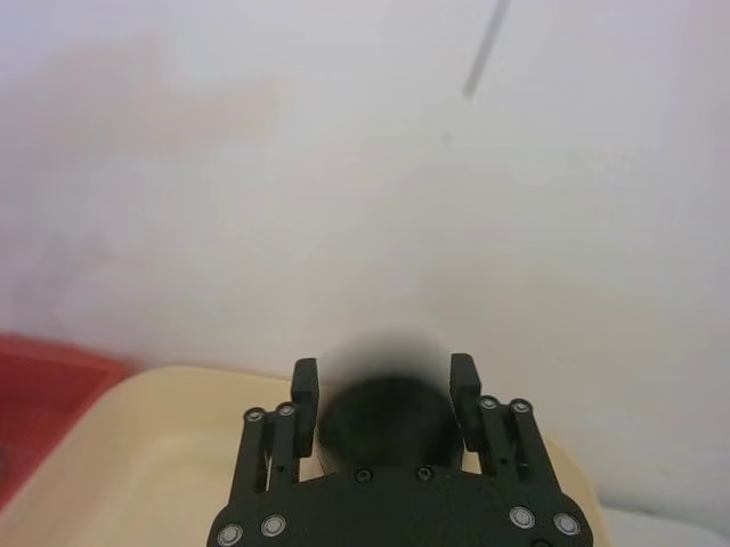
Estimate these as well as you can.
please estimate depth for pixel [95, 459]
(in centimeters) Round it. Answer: 32 cm
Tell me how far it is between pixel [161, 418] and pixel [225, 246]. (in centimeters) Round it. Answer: 17 cm
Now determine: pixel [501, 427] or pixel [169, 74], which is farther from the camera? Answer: Pixel [169, 74]
